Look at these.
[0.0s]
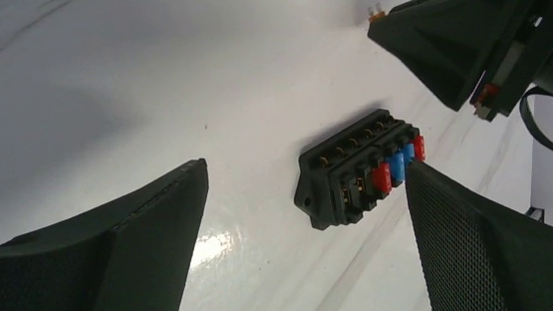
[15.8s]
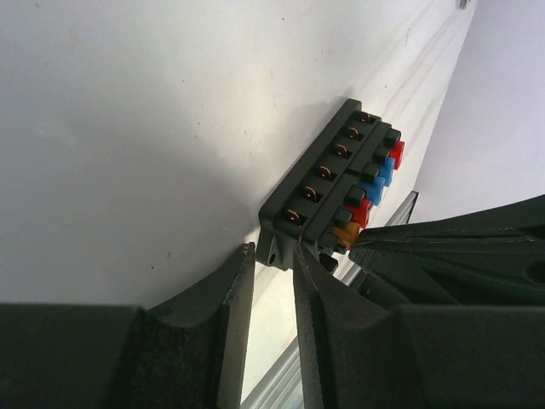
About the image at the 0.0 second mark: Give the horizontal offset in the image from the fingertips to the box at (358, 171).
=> 38 mm to the right to line up with the box at (358, 171).
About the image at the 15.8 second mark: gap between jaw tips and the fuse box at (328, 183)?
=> Close to 45 mm.
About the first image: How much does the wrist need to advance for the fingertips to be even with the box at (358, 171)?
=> That'd be 45 mm.
